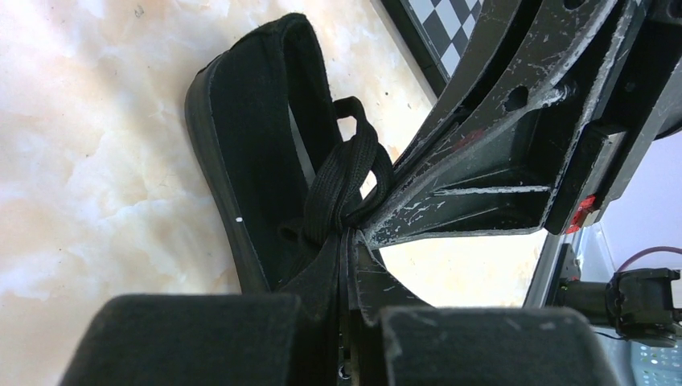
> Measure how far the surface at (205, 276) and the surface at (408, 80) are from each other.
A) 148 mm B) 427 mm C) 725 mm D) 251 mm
D
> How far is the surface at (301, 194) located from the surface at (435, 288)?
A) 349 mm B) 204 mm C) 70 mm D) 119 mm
B
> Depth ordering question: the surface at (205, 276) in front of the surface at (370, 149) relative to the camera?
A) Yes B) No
B
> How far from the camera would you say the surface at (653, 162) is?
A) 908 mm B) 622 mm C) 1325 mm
B
